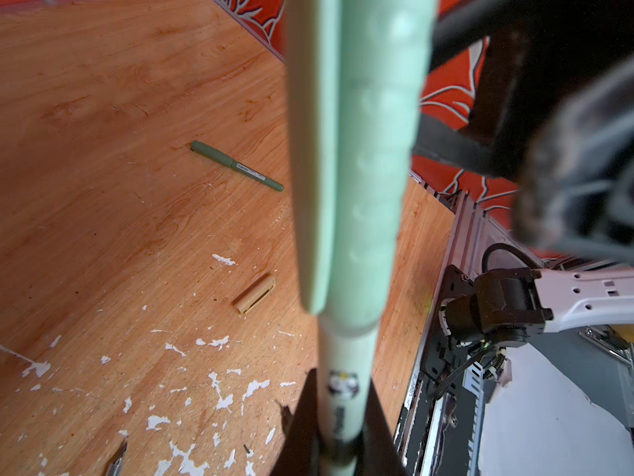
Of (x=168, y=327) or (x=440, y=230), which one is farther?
(x=440, y=230)

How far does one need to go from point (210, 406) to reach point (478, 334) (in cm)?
35.3

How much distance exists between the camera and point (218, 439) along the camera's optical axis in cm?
27.6

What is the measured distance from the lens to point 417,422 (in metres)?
0.357

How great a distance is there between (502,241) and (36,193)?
2.577 ft

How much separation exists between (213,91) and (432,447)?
0.588 meters

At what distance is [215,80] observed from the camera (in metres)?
0.458

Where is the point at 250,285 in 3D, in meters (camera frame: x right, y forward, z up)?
(-0.082, 0.345, -0.055)

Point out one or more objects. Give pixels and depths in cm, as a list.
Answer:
- dark green pen [236, 165]: 39.7 cm

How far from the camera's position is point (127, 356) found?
276 mm

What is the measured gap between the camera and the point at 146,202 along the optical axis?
1.110 ft

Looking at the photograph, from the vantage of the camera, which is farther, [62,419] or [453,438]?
[453,438]

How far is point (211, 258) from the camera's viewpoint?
34.0cm

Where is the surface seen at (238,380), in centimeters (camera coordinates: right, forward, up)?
(-8.4, 30.1, -14.4)

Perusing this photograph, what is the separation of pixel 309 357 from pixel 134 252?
23.2cm

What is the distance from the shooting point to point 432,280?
1.522 ft

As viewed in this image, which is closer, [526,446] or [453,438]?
[453,438]

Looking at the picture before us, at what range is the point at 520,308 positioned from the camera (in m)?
0.313
